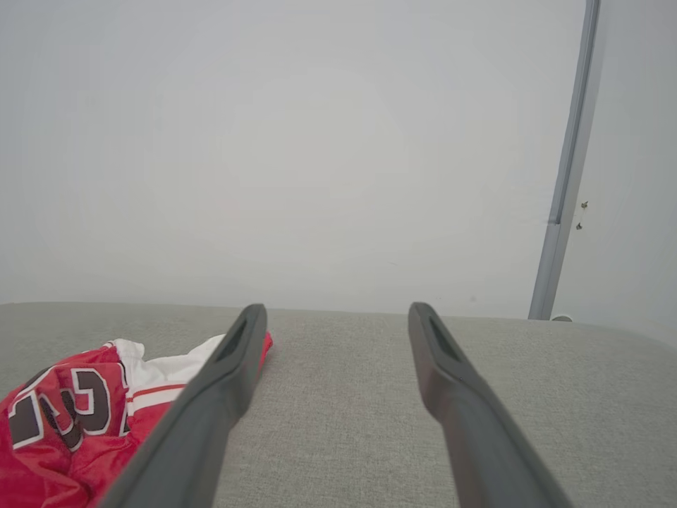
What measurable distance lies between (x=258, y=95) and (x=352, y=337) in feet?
1.34

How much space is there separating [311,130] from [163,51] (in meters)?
0.27

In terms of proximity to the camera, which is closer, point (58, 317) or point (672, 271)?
point (58, 317)

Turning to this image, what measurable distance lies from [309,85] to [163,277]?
1.482ft

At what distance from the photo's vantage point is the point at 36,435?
0.642 ft

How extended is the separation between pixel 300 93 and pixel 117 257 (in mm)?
474

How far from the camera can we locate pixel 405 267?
63.4cm

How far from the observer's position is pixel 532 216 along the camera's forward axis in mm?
588

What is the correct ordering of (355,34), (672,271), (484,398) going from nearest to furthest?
(484,398)
(355,34)
(672,271)

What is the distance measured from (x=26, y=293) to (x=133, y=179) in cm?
38.5

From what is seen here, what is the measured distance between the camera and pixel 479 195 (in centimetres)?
58.5

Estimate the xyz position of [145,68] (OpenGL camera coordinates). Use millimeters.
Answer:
(-317, 306, -561)

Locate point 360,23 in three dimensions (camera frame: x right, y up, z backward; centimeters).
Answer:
(3.3, 34.3, -52.0)

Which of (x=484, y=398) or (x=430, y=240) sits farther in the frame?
(x=430, y=240)

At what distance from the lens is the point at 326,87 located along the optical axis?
1.806 feet

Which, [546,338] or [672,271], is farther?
[672,271]

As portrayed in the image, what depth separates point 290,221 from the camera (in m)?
0.62

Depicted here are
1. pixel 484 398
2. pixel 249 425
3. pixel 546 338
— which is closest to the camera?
pixel 484 398

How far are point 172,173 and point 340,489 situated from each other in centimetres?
56.4

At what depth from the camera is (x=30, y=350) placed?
0.41 meters

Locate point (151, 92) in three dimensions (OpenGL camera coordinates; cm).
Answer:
(-31.3, 27.0, -57.3)

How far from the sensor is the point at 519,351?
0.40 metres

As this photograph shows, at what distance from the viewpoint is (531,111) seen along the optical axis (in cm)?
53.8
